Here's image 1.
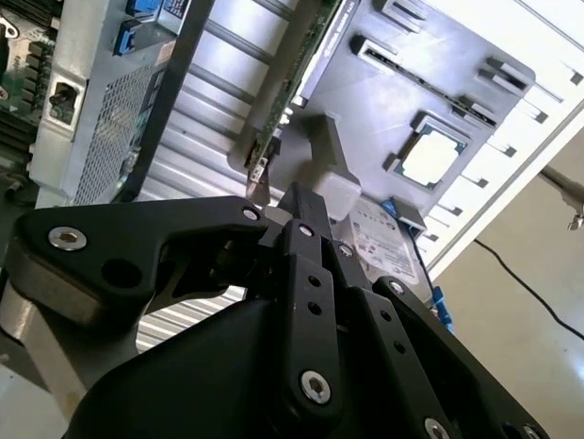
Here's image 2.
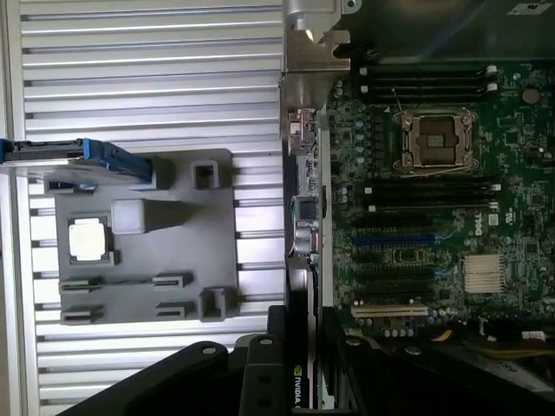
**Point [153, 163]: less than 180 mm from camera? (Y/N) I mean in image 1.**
N.

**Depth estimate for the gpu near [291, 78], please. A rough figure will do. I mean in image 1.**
280 mm.

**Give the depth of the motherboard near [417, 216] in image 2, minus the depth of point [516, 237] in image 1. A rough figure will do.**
-1036 mm.

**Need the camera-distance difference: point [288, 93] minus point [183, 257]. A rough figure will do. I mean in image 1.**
175 mm.

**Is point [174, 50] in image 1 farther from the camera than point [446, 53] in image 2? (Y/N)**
N.

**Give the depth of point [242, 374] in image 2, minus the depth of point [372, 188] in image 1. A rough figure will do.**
-282 mm.

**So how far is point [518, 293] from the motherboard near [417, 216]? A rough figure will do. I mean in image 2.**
154 mm.

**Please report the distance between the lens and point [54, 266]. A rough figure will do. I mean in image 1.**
63 mm.

